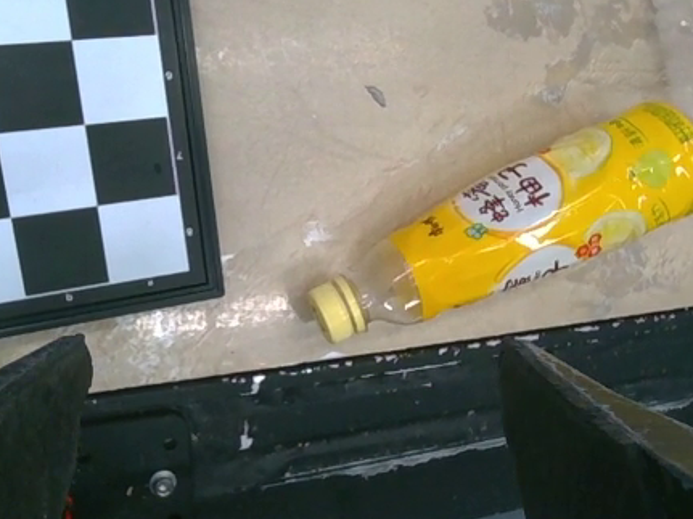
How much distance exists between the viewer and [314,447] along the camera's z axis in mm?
378

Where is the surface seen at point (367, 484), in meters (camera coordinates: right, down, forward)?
(0.012, 0.126, 0.392)

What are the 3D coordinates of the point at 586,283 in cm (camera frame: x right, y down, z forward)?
(14.9, 1.5, 43.3)

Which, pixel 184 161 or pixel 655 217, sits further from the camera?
pixel 655 217

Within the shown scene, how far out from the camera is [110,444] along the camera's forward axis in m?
0.335

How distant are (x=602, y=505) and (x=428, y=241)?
0.242m

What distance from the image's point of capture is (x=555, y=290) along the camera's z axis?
0.425 metres

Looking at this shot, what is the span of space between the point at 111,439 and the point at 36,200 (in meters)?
0.123

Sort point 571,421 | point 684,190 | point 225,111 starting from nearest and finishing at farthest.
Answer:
point 571,421
point 225,111
point 684,190

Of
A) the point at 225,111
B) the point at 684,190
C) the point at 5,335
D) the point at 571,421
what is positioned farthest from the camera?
the point at 684,190

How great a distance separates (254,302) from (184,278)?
47 mm

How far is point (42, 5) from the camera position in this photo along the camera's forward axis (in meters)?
0.274

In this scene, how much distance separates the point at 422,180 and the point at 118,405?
195 millimetres

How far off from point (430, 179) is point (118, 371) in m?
0.190

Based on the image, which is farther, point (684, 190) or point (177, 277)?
point (684, 190)

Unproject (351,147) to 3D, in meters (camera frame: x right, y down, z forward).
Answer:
(0.002, -0.059, 0.358)

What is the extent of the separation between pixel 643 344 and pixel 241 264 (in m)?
0.275

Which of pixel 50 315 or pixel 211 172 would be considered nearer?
pixel 50 315

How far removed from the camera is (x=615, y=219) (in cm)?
34.8

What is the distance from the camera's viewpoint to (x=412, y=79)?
0.364 meters

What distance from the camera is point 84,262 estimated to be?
0.300m

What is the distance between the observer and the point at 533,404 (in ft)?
0.419

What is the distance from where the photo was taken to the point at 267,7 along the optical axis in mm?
329
